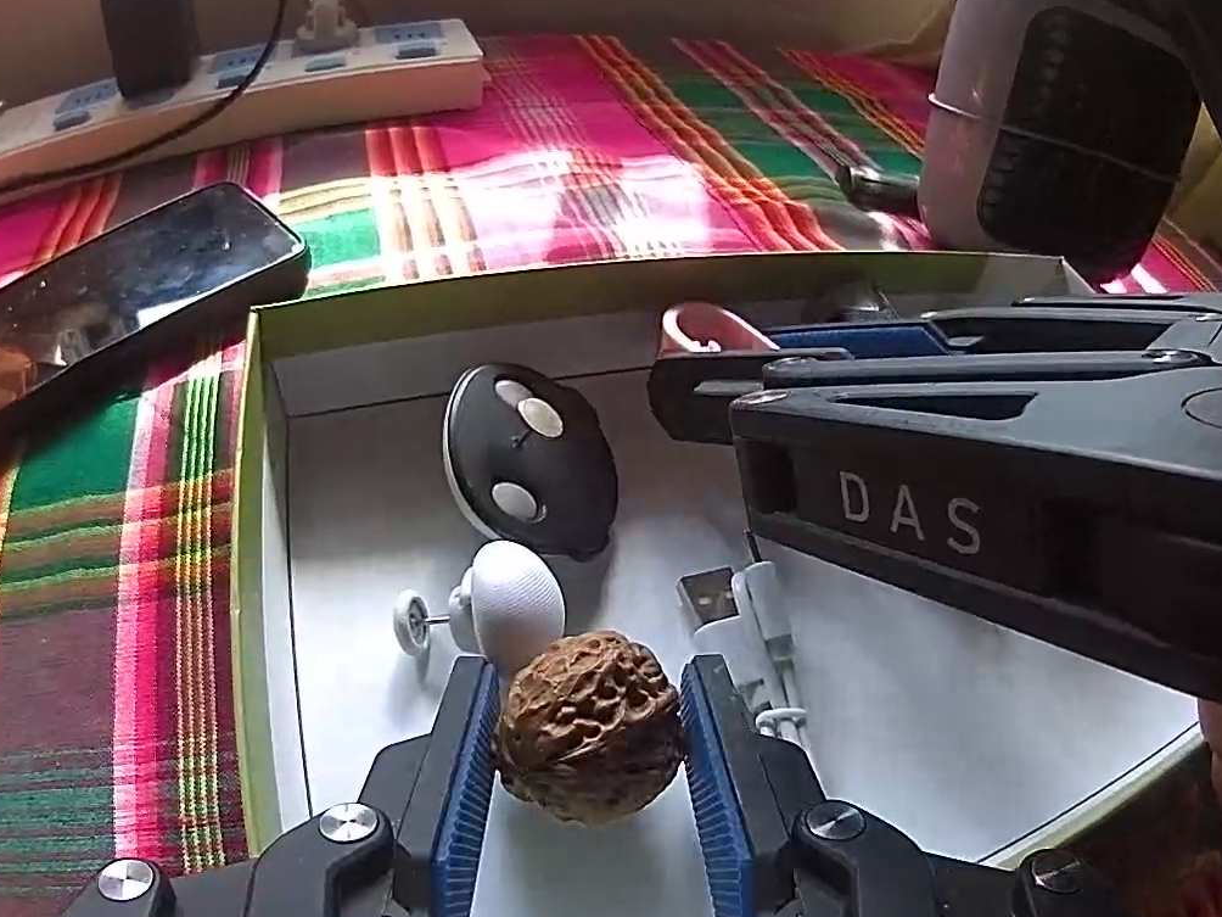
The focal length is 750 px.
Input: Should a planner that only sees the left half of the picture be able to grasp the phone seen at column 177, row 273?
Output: Yes
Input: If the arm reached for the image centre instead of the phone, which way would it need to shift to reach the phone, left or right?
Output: Left
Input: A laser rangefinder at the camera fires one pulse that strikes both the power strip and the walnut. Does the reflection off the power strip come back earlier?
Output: No
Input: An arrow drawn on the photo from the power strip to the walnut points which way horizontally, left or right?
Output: Right
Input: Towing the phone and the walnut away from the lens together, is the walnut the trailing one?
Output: Yes
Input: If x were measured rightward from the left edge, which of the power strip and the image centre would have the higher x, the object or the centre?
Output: The centre
